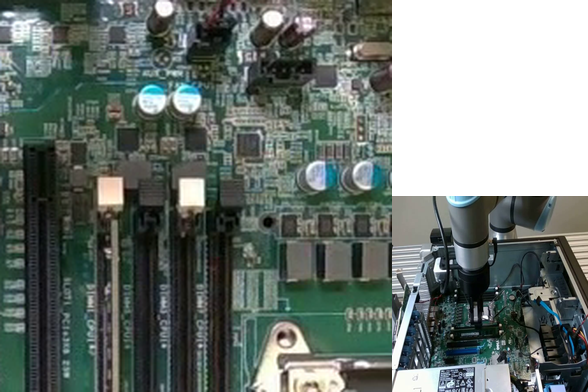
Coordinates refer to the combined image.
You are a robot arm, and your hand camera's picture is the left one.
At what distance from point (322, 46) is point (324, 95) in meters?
0.014

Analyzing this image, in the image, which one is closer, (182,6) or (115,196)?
(115,196)

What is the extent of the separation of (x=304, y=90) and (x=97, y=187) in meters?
0.067

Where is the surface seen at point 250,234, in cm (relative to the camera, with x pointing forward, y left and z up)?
(19.8, -1.5, -1.1)

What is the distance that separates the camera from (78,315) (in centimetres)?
18.7

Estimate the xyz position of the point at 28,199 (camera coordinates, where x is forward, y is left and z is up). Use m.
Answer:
(0.183, 0.045, -0.001)

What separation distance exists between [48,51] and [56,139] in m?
0.025

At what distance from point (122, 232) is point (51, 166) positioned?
0.087 feet

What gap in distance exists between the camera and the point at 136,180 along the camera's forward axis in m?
0.190

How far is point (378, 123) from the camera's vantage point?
0.680 feet

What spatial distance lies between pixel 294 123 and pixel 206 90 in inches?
1.03

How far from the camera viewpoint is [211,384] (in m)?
0.191

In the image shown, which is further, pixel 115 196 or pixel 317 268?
pixel 317 268

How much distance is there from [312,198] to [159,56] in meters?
0.058

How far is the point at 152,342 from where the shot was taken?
19.0 cm

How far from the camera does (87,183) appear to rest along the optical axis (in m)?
0.191

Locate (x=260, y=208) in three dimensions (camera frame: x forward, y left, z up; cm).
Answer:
(19.9, -1.7, -0.4)

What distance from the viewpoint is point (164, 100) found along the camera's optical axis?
7.42 inches

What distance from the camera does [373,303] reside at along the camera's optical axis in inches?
7.97

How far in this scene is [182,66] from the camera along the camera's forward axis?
0.199 meters

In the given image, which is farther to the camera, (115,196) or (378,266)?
(378,266)
